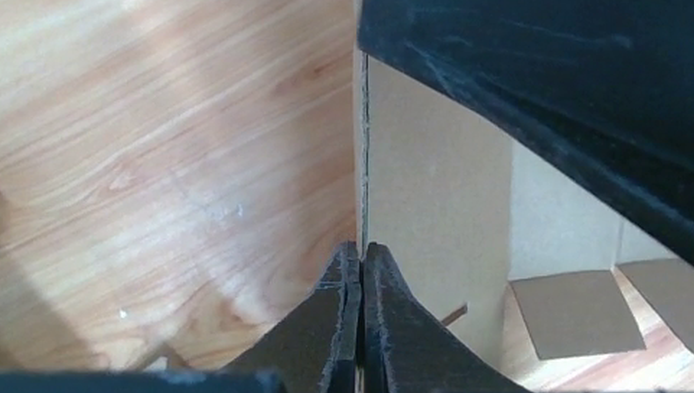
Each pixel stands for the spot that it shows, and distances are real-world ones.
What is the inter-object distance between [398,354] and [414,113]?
0.16m

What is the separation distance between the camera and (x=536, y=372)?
0.27 metres

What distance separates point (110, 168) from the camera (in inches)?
9.71

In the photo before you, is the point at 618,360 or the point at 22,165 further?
the point at 618,360

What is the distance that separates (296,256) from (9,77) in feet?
0.42

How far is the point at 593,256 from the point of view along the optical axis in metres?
0.26

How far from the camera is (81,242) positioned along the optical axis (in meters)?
0.25

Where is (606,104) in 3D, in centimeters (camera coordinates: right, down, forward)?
(2.7, -0.9, 6.3)

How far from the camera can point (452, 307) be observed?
0.851 feet

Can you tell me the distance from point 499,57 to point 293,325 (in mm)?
51

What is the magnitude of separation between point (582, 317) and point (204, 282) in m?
0.15

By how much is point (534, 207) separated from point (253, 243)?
0.12m

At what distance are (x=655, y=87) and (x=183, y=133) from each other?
20.9 centimetres

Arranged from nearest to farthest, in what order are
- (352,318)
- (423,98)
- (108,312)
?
(352,318) < (423,98) < (108,312)

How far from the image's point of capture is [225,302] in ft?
0.85

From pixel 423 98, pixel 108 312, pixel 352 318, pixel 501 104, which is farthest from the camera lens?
pixel 108 312

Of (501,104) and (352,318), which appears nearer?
(501,104)

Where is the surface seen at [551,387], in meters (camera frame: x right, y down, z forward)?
(0.091, 0.084, 0.274)

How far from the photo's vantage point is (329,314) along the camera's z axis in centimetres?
10.1

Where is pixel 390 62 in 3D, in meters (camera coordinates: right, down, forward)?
(0.006, -0.018, 0.085)

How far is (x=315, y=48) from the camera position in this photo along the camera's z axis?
0.790 ft

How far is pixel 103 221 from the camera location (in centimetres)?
25.1

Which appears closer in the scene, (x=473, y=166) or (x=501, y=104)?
(x=501, y=104)
